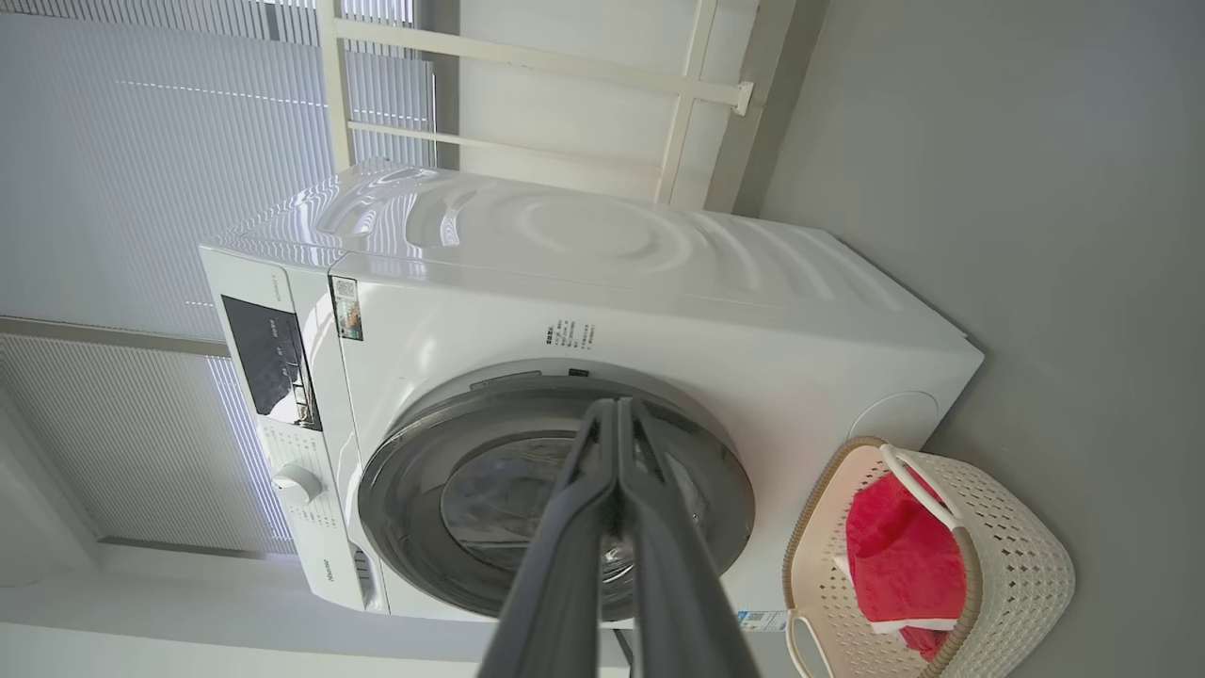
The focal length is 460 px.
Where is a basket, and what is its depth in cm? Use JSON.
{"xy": [1014, 556], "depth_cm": 34.3}
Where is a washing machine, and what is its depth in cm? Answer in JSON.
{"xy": [449, 302], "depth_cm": 42.4}
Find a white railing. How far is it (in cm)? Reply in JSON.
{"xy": [341, 29], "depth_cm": 93.6}
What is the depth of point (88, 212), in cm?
119.7
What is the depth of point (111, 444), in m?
1.611
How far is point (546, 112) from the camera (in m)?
1.091
